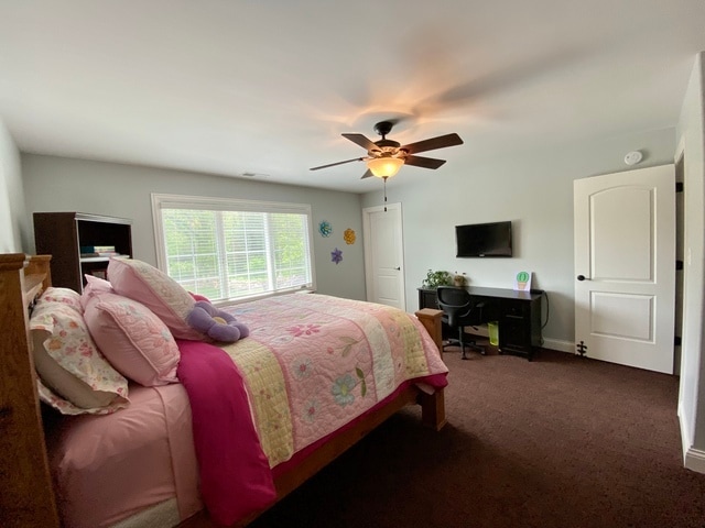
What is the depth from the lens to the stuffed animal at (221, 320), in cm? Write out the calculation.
Opposite edges: (190, 309), (243, 339)
True size across the line of sight ≈ 32.0 cm
Size in pixels = √((243 − 190)² + (339 − 309)²) = 61 px
Focal length ≈ 300 px
Depth = focal length × true size / size in pixels = 300 × 32.0 / 61 = 157.4 cm
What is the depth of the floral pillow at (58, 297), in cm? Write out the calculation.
Opposite edges: (36, 300), (81, 304)
True size across the line of sight ≈ 19.8 cm
Size in pixels = √((81 − 36)² + (304 − 300)²) = 45 px
Depth = focal length × true size / size in pixels = 300 × 19.8 / 45 = 132.0 cm
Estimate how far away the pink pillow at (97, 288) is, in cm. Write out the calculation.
Opposite edges: (84, 274), (84, 309)
True size across the line of sight ≈ 17.1 cm
Size in pixels = 309 − 274 = 35 px
Depth = focal length × true size / size in pixels = 300 × 17.1 / 35 = 146.6 cm
